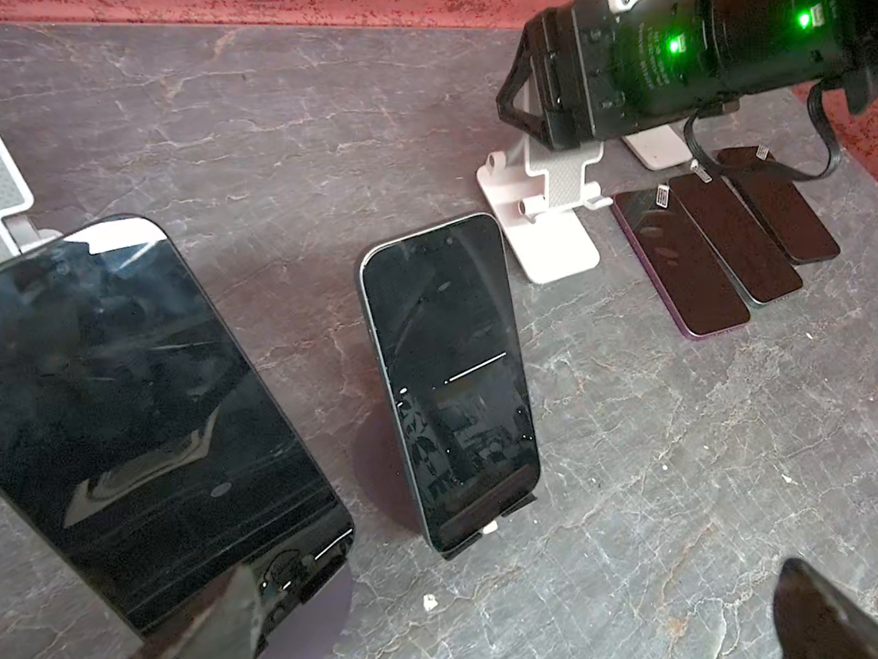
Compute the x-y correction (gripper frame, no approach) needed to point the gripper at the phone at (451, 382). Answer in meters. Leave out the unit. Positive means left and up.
[+0.030, -0.053]
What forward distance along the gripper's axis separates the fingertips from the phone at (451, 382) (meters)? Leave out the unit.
0.133
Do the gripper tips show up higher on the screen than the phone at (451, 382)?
no
